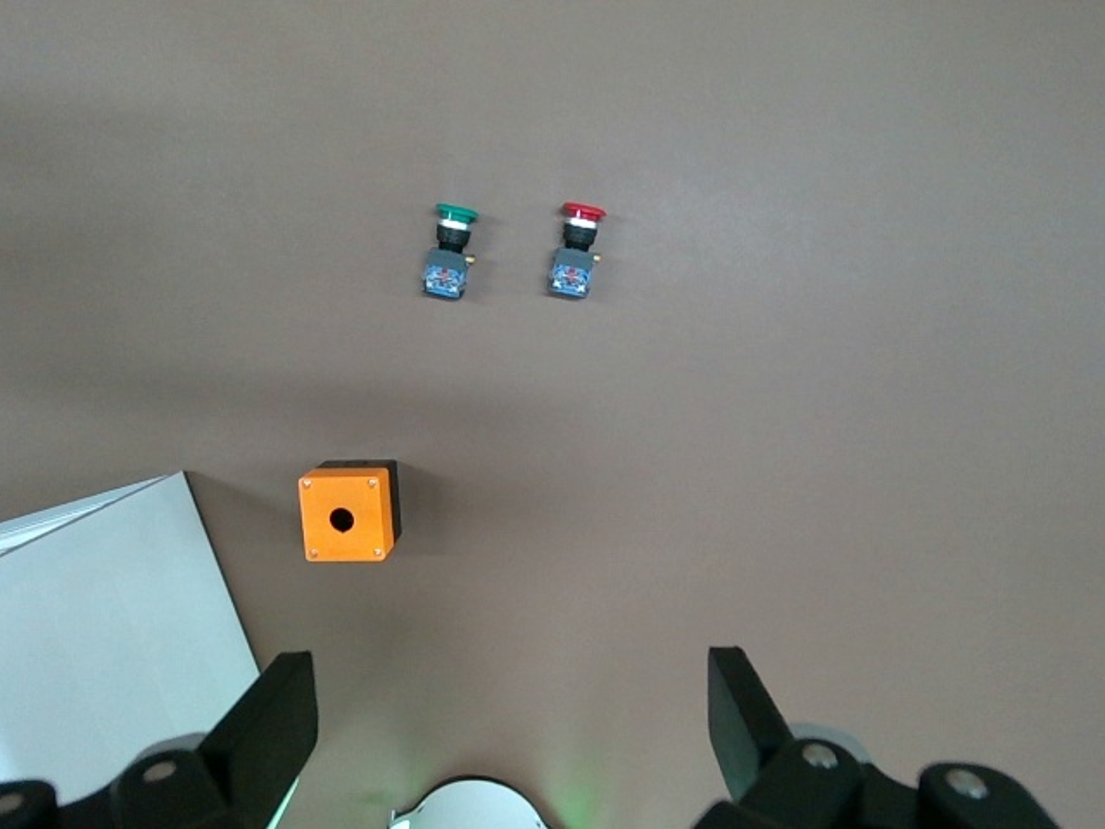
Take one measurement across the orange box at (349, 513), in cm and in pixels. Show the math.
Physical size ≈ 8.8 cm
Opposite edges: (347, 462), (352, 560)
Apparent size = √((352 - 347)² + (560 - 462)²) = 98 px
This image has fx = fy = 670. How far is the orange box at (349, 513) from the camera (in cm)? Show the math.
Depth = focal length · physical size / apparent size = 670 · 8.8 / 98 = 60.2 cm
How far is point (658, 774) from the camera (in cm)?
70.1
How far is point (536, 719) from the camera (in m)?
0.692
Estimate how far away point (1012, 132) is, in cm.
57.2
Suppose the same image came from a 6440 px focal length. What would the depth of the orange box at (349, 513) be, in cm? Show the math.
Depth = focal length · physical size / apparent size = 6440 · 8.8 / 98 = 578.3 cm
